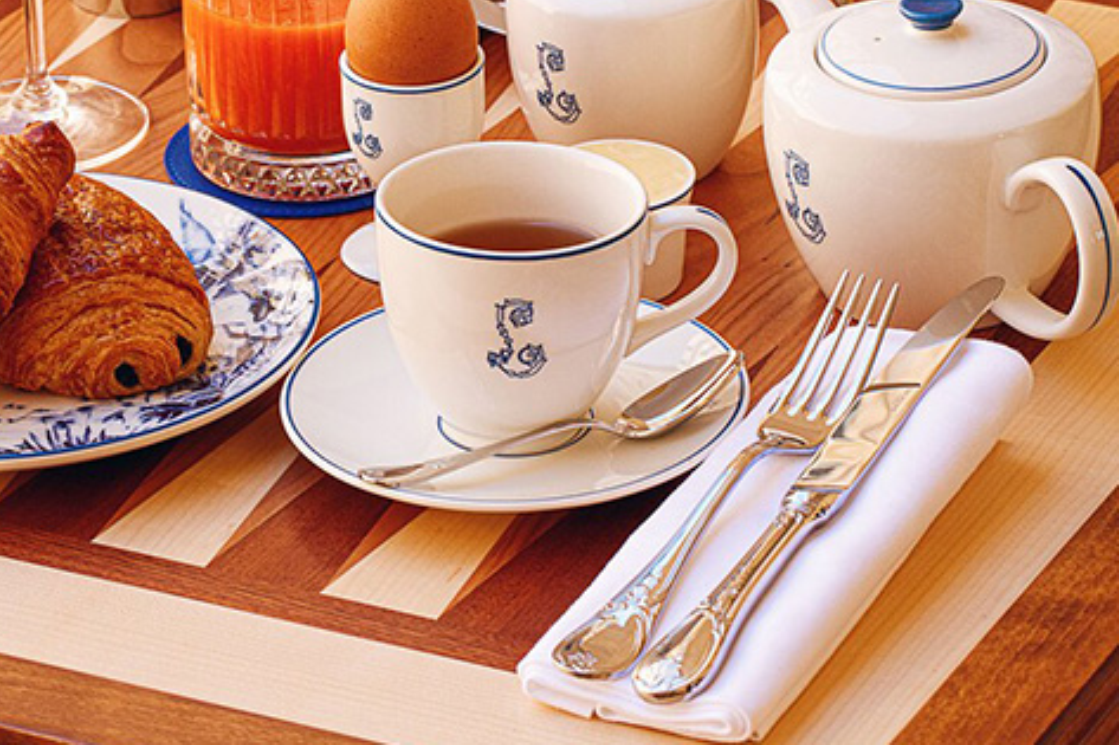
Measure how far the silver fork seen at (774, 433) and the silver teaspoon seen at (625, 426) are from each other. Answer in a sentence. My estimate is 45 mm.
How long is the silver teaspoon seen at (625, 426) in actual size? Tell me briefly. around 119 mm
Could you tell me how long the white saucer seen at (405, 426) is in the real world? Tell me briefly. Probably 134 mm.
